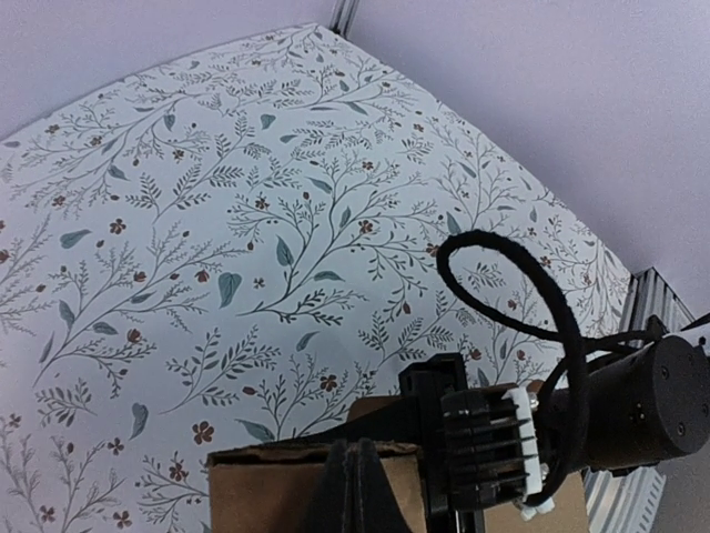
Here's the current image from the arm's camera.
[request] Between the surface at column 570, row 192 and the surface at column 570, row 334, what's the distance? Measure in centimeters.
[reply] 57.0 centimeters
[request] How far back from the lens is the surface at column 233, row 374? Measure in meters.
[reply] 0.271 meters
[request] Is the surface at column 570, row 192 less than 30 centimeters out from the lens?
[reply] No
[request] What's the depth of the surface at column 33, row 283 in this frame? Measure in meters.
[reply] 0.253 meters
